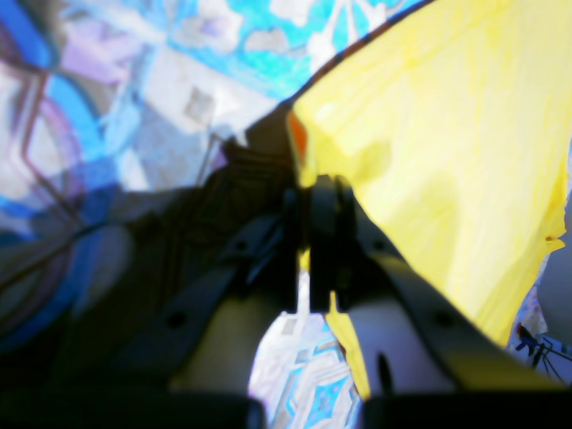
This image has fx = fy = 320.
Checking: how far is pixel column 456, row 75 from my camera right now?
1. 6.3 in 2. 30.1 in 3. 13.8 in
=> 1.
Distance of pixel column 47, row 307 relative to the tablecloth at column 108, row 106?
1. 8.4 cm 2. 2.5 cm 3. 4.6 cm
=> 3.
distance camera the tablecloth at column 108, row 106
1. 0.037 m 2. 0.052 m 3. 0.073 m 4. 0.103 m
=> 3.
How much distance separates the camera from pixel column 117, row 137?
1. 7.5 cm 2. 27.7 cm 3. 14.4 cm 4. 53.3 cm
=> 1.
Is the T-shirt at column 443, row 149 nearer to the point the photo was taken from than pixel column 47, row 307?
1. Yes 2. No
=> 2.
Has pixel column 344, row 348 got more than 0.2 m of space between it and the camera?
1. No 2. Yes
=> 1.
